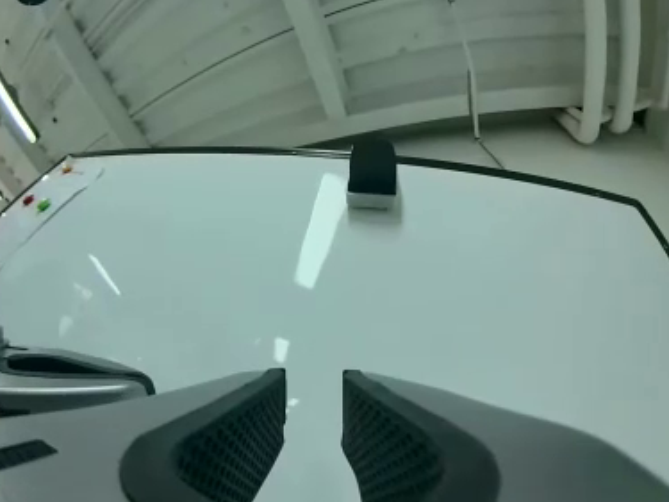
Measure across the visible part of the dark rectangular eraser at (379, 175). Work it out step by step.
Physical size ~ 4.9 cm
Endpoints: (350, 175), (396, 175)
Size in the image = 396 - 350 = 46 px
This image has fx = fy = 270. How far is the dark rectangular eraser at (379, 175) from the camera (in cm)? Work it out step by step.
Distance from the camera = focal length * physical size / size in the image = 270 * 4.9 / 46 = 28.8 cm
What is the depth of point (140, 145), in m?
1.937
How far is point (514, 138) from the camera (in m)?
1.099
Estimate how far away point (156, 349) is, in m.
0.207
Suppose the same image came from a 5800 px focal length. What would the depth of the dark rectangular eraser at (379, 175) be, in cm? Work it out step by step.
Distance from the camera = focal length * physical size / size in the image = 5800 * 4.9 / 46 = 617.8 cm
